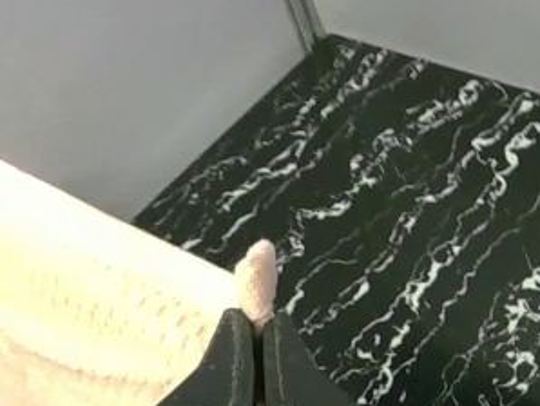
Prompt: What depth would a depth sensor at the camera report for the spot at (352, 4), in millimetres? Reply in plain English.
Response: About 1009mm.

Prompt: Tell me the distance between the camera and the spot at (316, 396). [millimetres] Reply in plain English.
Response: Looks like 95mm.

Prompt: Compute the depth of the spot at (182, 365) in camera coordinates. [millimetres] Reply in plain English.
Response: Roughly 159mm.

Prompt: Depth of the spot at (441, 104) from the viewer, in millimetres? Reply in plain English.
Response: The camera is 907mm from the spot at (441, 104).

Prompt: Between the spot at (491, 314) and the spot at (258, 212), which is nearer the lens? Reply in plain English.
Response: The closer one is the spot at (491, 314).

